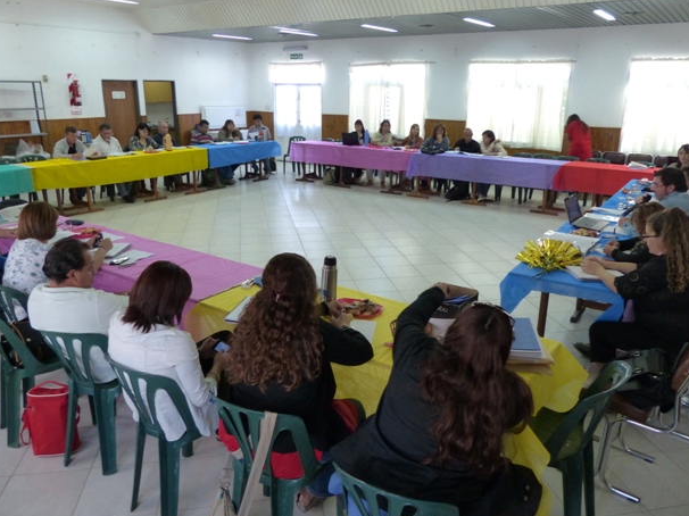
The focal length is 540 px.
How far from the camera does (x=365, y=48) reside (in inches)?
470

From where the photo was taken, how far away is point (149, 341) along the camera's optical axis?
193 centimetres

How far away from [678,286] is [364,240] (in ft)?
13.0

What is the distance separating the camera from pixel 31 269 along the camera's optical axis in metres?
2.83

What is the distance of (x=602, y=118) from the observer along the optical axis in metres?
9.52

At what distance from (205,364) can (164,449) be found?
0.37 m

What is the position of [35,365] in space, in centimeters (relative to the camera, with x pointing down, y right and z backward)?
(51, -145, -254)

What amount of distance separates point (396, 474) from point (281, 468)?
1.71 ft

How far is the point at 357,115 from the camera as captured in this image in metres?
12.4

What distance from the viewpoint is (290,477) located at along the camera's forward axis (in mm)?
1831

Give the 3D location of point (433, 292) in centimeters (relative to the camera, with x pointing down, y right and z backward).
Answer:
(12, 31, -187)

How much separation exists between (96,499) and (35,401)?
55 cm

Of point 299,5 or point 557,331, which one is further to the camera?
point 299,5

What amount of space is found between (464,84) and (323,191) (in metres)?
3.93

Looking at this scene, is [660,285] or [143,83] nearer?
[660,285]

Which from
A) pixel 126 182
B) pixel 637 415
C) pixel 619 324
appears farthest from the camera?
pixel 126 182

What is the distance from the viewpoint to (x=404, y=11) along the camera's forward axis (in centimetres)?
791

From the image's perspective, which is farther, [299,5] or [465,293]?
[299,5]

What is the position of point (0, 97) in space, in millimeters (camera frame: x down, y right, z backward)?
(-2681, -5728, -9004)

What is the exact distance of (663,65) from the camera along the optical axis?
8.80 m

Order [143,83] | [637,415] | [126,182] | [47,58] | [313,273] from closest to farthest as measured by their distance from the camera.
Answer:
[313,273] < [637,415] < [126,182] < [47,58] < [143,83]

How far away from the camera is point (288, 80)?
13347mm

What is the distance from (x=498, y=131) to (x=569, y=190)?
362 cm
